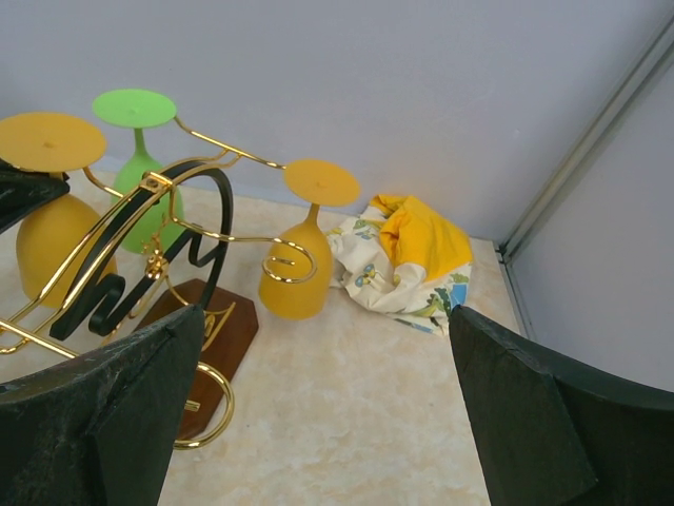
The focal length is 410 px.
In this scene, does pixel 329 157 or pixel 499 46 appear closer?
pixel 499 46

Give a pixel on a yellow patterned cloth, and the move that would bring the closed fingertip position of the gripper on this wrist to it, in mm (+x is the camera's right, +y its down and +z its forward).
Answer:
[416,248], offset (119, -32, 448)

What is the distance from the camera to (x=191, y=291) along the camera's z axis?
56.9 cm

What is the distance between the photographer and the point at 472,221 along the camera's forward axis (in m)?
0.799

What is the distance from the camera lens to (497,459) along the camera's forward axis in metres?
0.107

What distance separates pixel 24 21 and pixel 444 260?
0.690 meters

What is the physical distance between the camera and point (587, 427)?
0.229 ft

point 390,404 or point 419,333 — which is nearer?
point 390,404

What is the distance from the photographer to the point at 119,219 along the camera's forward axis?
0.883ft

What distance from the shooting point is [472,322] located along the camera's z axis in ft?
0.414

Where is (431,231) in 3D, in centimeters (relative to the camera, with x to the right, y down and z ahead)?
(14.4, -3.8, 62.9)

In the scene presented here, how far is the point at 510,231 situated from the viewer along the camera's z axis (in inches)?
32.04

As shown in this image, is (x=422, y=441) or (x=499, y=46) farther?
(x=499, y=46)

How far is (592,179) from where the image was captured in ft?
2.102

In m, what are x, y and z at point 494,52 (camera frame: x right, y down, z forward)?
(0.222, -0.287, 0.575)

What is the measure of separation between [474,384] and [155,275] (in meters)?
0.291

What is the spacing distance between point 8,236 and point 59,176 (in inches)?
13.19

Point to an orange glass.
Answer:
(305, 285)

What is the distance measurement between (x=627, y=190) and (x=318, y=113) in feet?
1.518
